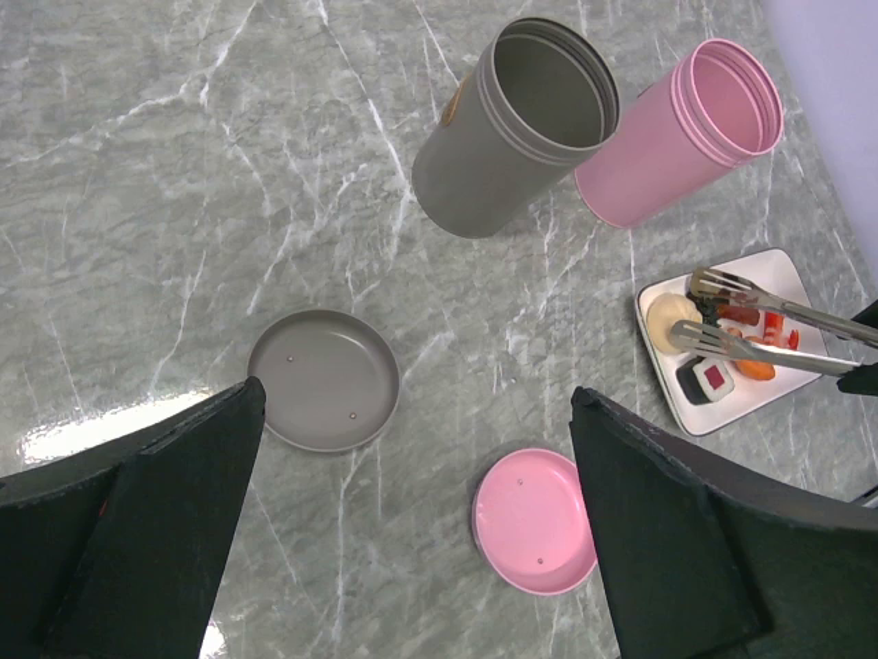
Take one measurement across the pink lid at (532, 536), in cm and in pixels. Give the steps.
Actual size ≈ 11.2 cm
Edges: (513, 452), (546, 595)
Apparent size = √((546 − 513)² + (595 − 452)²) = 147 px
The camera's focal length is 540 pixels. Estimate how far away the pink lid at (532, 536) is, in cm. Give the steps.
Distance from the camera = focal length × actual size ÷ apparent size = 540 × 11.2 ÷ 147 = 41.1 cm
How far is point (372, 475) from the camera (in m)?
0.416
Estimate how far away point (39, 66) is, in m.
0.389
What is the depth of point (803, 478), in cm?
59.1
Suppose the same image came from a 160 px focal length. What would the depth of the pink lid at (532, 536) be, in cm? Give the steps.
Distance from the camera = focal length × actual size ÷ apparent size = 160 × 11.2 ÷ 147 = 12.2 cm
